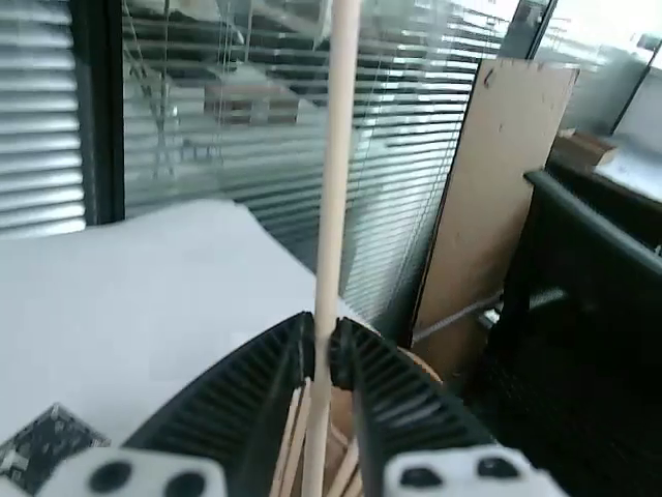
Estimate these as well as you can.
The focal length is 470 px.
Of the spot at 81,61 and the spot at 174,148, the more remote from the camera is the spot at 174,148.
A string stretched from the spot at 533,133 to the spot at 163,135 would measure 93 cm.
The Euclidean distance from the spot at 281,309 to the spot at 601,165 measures 118 cm.
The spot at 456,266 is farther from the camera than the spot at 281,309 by 71 cm.
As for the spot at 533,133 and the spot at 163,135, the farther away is the spot at 533,133.
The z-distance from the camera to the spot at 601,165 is 135 cm.
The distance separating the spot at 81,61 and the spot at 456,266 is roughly 99 cm.
